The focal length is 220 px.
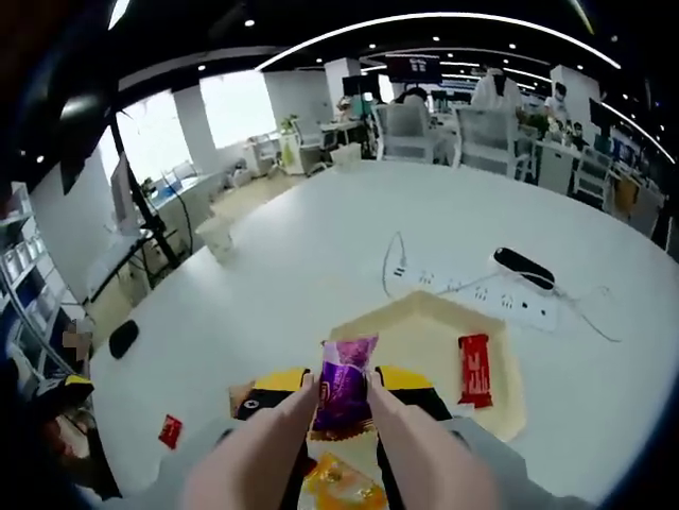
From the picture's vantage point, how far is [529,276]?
253 mm

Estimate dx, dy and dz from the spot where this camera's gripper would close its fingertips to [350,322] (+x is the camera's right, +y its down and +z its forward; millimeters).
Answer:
(-4, 8, 106)

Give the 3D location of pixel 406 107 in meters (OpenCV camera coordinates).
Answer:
(0.470, -1.147, 1.329)

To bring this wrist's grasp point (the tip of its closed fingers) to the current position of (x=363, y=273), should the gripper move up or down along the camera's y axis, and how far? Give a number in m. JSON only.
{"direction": "up", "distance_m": 0.039}

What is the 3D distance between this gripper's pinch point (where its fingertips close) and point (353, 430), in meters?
0.048

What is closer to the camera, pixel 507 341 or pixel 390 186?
pixel 507 341

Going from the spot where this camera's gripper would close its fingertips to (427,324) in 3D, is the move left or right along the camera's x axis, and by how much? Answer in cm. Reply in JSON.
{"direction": "right", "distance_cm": 8.7}

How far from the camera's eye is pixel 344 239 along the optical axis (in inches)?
16.68

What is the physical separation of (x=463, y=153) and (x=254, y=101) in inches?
189.38

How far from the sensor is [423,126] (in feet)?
4.540

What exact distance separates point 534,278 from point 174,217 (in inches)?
89.37

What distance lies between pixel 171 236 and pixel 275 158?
2.363 meters

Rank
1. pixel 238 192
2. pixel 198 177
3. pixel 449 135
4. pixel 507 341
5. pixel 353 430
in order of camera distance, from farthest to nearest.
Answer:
pixel 238 192 > pixel 198 177 > pixel 449 135 > pixel 507 341 > pixel 353 430

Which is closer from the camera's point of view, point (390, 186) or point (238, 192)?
point (390, 186)

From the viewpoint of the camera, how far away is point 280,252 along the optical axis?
16.83 inches

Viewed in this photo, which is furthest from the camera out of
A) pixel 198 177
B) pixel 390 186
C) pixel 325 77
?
pixel 325 77

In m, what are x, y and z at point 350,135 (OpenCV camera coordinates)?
(0.117, -2.070, 3.241)

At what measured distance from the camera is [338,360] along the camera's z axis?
0.384ft

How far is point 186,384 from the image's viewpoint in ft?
0.720

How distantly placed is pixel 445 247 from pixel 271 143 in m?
4.334

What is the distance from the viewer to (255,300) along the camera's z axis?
0.333 m

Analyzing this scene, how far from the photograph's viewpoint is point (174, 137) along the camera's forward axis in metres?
2.879

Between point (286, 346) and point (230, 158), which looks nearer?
point (286, 346)

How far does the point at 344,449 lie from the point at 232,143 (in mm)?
5227

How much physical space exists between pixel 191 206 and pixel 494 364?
2243 millimetres

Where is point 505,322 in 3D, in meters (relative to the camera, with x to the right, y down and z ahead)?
(0.176, 0.065, 0.192)

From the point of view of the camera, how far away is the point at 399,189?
0.570 meters
